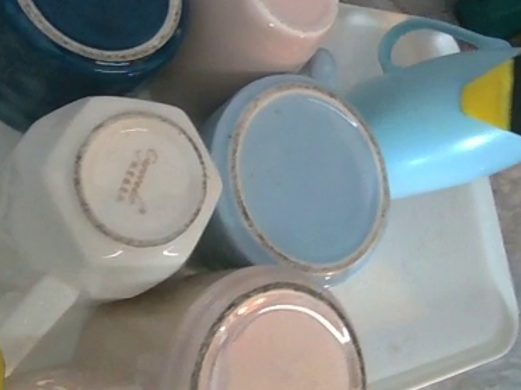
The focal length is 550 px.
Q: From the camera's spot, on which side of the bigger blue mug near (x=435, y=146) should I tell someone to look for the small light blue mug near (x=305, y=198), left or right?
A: left
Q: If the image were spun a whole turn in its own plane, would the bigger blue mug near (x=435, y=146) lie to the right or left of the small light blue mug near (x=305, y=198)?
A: right
